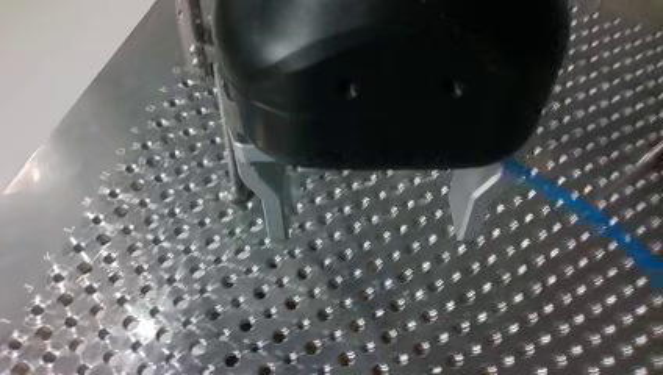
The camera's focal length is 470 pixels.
Quick one: depth of the surface at <177, 64> in meters? Answer: That's 0.360 m.
Tell me: the surface at <585, 21> or the surface at <43, 35>, which is nearer the camera? Answer: The surface at <43, 35> is closer.
I'm trying to tell which is farther from the camera, the surface at <191, 21> or the surface at <55, 147>. Answer: My answer is the surface at <55, 147>.
Let me check the distance from the surface at <55, 147> to the surface at <191, 21>. (in meters) Answer: That's roughly 0.177 m.
What's the distance to the surface at <88, 102> from the camera position in meters? Answer: I'd say 0.334 m.
